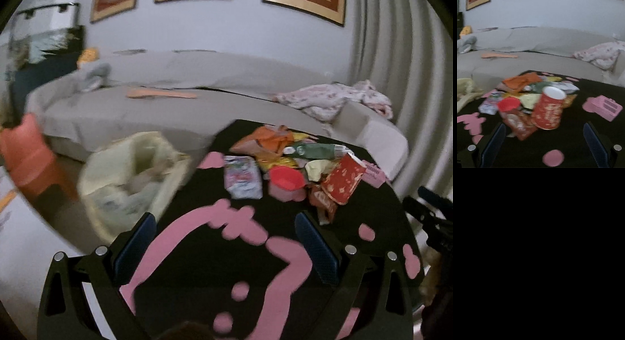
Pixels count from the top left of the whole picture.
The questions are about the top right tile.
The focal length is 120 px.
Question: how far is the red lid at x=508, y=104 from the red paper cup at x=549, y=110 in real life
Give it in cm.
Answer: 13.3 cm

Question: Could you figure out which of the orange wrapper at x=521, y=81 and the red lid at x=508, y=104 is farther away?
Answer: The orange wrapper

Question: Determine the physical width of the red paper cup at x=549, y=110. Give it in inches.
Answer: 2.4 in

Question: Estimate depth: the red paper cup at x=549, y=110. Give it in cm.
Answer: 24.8 cm

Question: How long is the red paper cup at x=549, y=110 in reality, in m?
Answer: 0.102 m

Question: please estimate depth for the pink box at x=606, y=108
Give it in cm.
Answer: 31.2 cm

